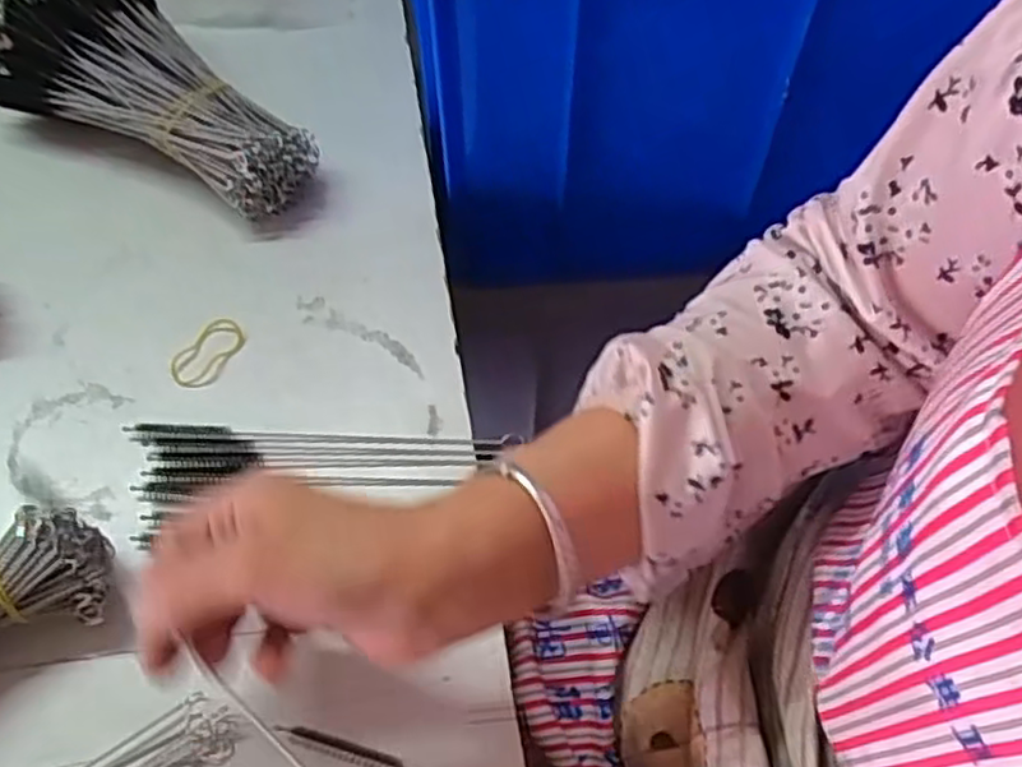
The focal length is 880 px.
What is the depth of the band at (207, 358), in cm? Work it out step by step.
Endpoints: (177, 385), (240, 325)
Actual span ≈ 4.6 cm
Apparent span = sqrt((240 - 177)^2 + (385 - 325)^2) = 87 px
Depth = focal length * actual span / apparent span = 880 * 4.6 / 87 = 46.5 cm
